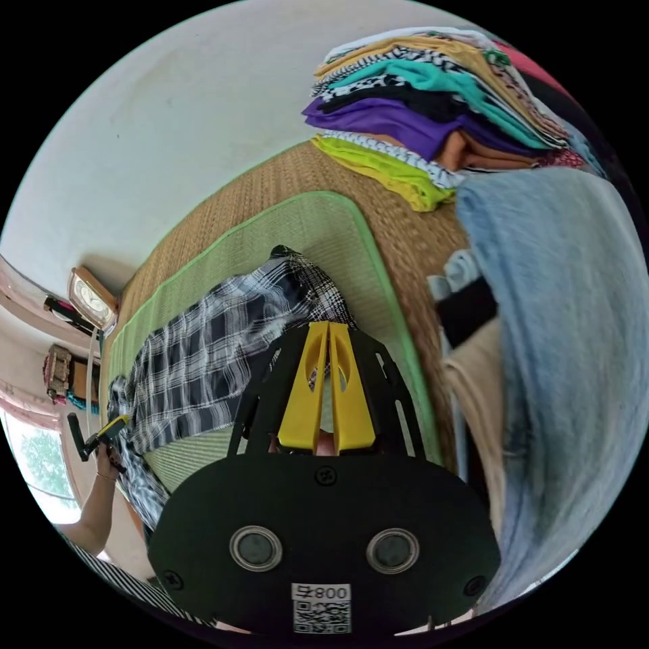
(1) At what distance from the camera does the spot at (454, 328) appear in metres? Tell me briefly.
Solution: I'd say 0.085 m.
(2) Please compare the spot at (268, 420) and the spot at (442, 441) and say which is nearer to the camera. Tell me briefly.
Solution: Looks like the spot at (268, 420).
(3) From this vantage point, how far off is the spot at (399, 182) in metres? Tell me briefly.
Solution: I'd estimate 0.178 m.
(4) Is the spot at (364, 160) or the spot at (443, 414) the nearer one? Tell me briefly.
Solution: That would be the spot at (443, 414).
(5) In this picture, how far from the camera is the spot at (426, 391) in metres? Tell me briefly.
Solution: Close to 0.134 m.
